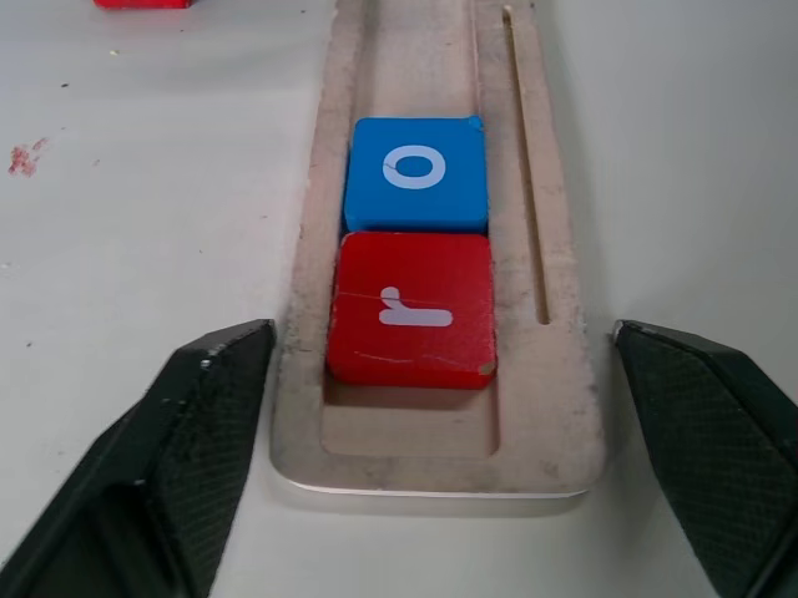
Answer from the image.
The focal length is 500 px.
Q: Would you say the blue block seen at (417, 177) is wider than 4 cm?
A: No
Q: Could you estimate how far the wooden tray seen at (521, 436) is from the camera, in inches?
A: 3.4 in
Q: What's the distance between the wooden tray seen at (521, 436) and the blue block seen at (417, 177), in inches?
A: 2.3 in
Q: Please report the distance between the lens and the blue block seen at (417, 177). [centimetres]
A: 10.7 cm
